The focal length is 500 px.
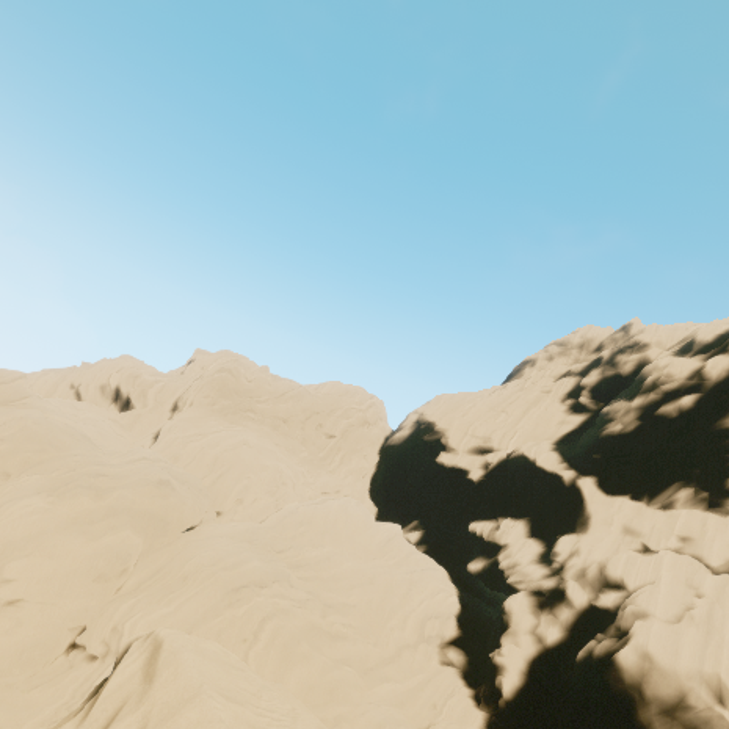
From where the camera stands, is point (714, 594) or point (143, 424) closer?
point (714, 594)

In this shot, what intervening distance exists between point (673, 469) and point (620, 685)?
13.6 m

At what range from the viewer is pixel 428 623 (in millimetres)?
30881

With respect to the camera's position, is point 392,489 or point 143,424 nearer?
point 143,424

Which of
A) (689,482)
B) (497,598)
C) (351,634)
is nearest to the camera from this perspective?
(351,634)

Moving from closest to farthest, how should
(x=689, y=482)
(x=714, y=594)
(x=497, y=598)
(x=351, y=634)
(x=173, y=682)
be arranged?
(x=173, y=682), (x=714, y=594), (x=351, y=634), (x=689, y=482), (x=497, y=598)

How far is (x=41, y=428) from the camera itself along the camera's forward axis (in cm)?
2907

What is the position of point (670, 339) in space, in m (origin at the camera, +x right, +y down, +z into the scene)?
(24.04, -1.77, 40.87)

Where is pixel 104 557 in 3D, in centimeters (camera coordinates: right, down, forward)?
(-1285, 959, 2373)

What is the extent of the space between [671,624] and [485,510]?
1729cm

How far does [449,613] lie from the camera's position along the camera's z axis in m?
31.8

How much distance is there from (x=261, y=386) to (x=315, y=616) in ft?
92.2

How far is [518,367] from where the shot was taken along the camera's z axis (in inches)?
2262

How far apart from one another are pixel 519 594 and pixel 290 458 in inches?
904

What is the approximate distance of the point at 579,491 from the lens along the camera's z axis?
3305 cm

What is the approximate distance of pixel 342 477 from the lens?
158ft

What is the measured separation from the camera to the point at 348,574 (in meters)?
31.9

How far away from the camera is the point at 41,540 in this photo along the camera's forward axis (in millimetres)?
22885

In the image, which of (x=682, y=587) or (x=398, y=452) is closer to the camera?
(x=682, y=587)

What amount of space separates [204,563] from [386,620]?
12.2m

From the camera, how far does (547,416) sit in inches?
1735

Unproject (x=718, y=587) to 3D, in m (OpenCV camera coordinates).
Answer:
(16.15, 10.29, 23.19)

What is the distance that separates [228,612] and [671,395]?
2894 centimetres
